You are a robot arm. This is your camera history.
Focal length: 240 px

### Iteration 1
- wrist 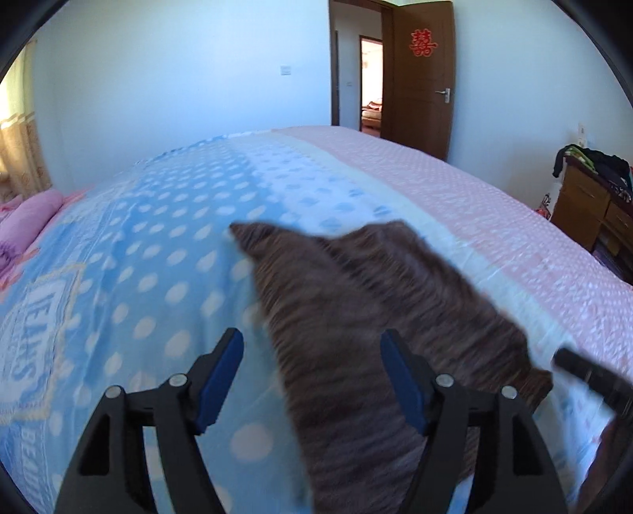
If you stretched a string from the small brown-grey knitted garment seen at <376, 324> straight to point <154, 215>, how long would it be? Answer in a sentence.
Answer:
The 3D distance between the small brown-grey knitted garment seen at <376, 324> and point <154, 215> comes to 44.6cm.
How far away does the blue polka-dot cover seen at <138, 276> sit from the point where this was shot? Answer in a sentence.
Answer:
The distance from the camera to the blue polka-dot cover seen at <138, 276> is 27.2cm.
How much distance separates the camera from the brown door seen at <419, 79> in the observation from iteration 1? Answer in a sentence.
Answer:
The camera is separated from the brown door seen at <419, 79> in the observation from iteration 1 by 163.9cm.
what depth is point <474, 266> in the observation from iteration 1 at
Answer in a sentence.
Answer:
The picture puts point <474, 266> in the observation from iteration 1 at a depth of 26.4cm.

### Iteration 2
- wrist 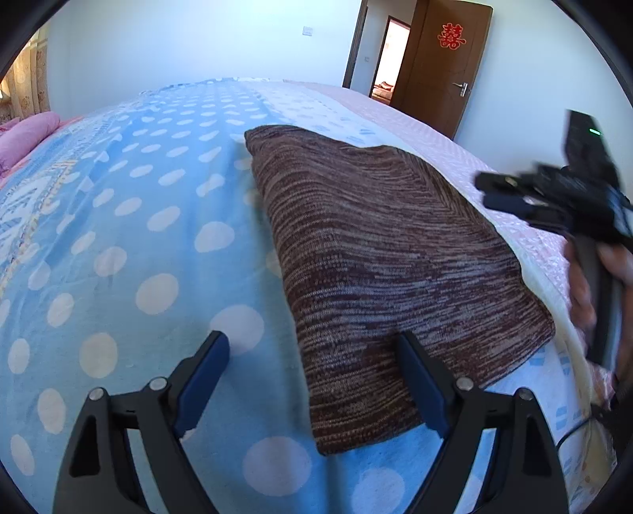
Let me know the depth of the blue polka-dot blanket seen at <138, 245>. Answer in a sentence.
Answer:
The range from the camera to the blue polka-dot blanket seen at <138, 245> is 14.8cm.
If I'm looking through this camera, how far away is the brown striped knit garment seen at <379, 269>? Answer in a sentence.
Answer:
The camera is separated from the brown striped knit garment seen at <379, 269> by 11.9cm.
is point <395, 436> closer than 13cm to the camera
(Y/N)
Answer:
Y.

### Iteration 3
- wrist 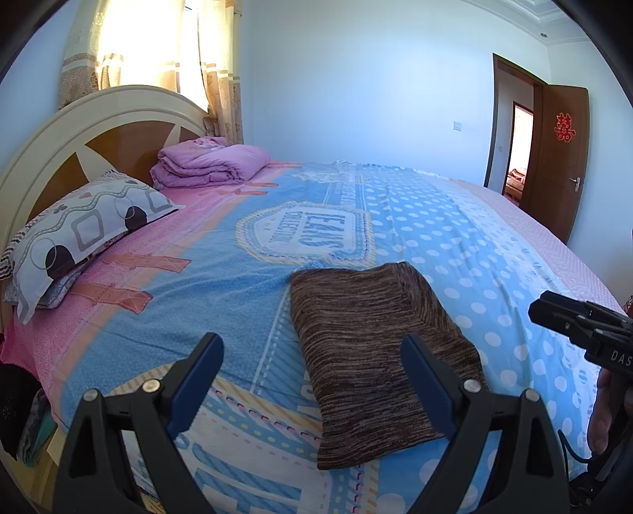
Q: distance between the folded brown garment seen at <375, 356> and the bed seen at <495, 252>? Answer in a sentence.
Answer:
From the folded brown garment seen at <375, 356> to the bed seen at <495, 252> it is 50.7cm.
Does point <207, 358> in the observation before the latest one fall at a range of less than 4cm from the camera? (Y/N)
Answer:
N.
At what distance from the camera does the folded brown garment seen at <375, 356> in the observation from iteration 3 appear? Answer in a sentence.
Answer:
The folded brown garment seen at <375, 356> in the observation from iteration 3 sits 22.5cm from the camera.
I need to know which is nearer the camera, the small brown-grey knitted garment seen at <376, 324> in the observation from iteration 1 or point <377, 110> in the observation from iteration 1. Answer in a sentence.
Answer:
Out of the small brown-grey knitted garment seen at <376, 324> in the observation from iteration 1 and point <377, 110> in the observation from iteration 1, closest to the camera is the small brown-grey knitted garment seen at <376, 324> in the observation from iteration 1.
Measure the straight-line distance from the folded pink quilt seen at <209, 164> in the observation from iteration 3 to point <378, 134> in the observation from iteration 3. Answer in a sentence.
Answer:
A string stretched from the folded pink quilt seen at <209, 164> in the observation from iteration 3 to point <378, 134> in the observation from iteration 3 would measure 174.0cm.
